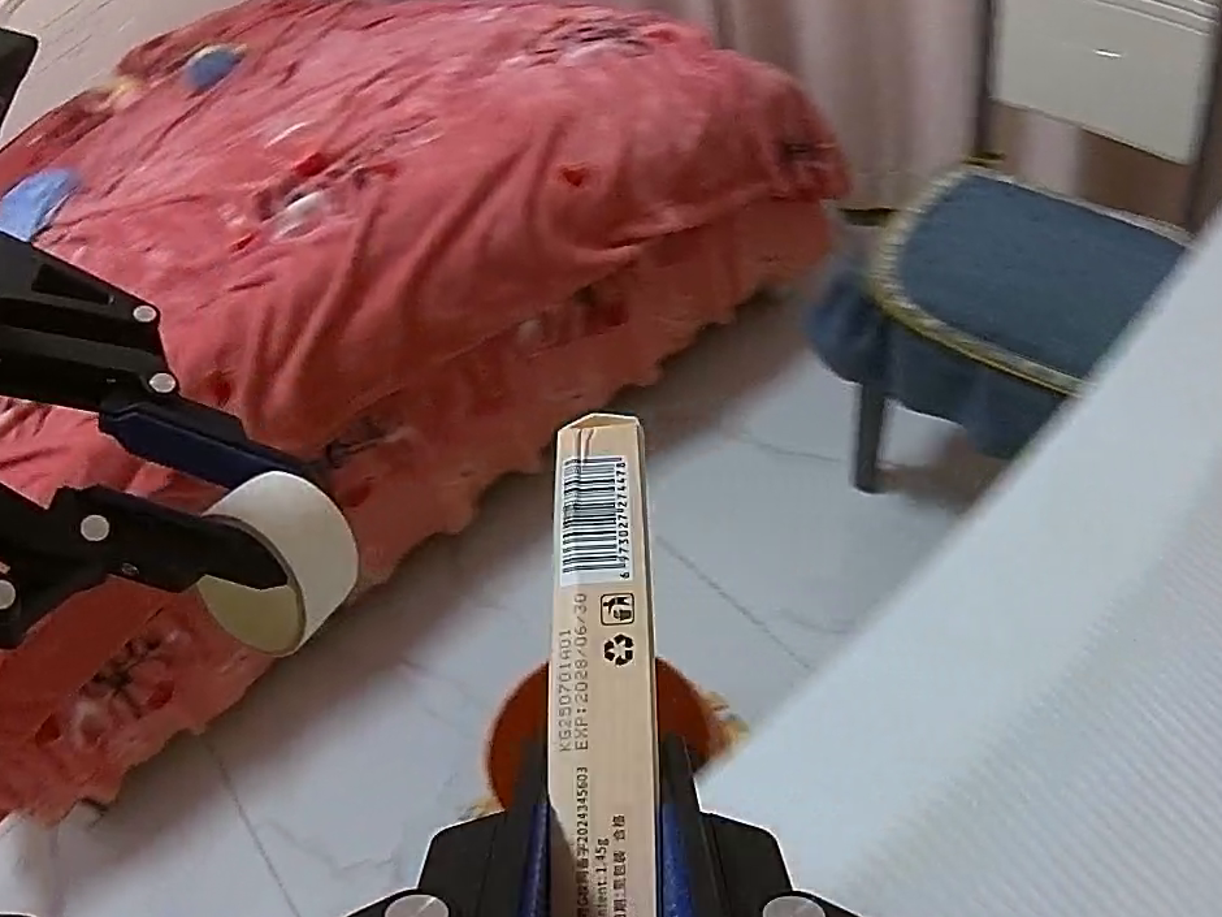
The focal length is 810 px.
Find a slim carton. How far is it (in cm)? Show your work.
Pixel: (603, 670)
Edges: (545, 711), (658, 711)
Size in pixels = 658 - 545 = 113 px
Real size ≈ 1.6 cm
Depth = focal length · real size / size in pixels = 810 · 1.6 / 113 = 11.5 cm
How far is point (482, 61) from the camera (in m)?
1.23
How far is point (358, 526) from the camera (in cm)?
114.3
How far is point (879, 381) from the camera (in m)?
0.99
